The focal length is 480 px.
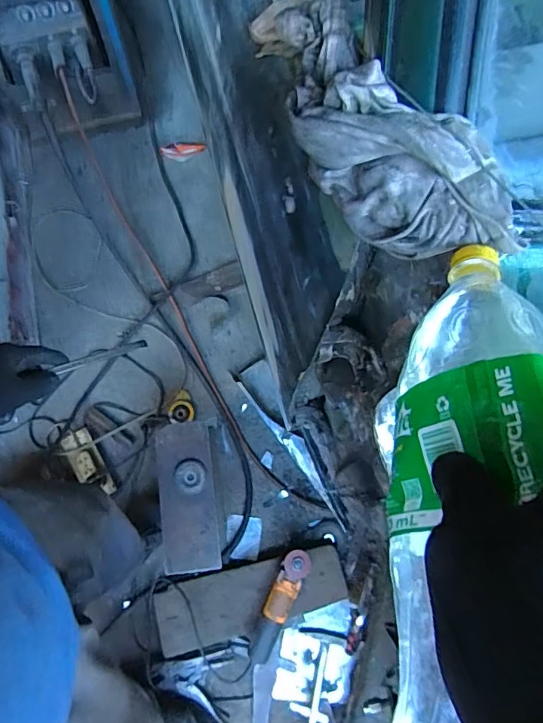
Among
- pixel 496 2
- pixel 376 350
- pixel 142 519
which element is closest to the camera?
pixel 496 2

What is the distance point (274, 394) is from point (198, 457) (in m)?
0.367

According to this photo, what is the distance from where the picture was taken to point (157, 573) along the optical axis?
4.181ft

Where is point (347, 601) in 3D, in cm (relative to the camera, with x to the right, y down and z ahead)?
(19.7, 62.7, 127.0)

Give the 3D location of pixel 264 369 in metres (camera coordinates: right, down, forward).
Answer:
(-0.024, 0.022, 1.406)

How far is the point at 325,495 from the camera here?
1.312 meters

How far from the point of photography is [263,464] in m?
1.368

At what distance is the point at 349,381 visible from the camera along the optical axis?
0.543 meters

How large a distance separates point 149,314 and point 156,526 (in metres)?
0.613

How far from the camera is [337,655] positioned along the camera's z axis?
1258 mm

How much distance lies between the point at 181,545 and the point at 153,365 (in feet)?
1.837

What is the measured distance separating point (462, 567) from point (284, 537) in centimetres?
124.0

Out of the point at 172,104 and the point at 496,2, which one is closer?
the point at 496,2

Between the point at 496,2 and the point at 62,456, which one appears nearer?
the point at 496,2

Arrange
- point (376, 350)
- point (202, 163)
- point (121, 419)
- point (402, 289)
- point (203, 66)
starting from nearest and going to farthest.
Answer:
point (402, 289)
point (376, 350)
point (203, 66)
point (121, 419)
point (202, 163)

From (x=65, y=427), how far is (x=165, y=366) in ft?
1.095

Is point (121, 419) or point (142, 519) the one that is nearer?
point (142, 519)

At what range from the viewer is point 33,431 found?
1343 millimetres

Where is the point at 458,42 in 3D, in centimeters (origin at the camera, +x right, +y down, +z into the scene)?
(12.0, -20.5, 30.4)

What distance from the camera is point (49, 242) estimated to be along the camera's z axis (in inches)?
58.82

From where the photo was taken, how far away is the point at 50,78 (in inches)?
49.91

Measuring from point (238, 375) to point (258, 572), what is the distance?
1.768 ft

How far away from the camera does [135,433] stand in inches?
53.66
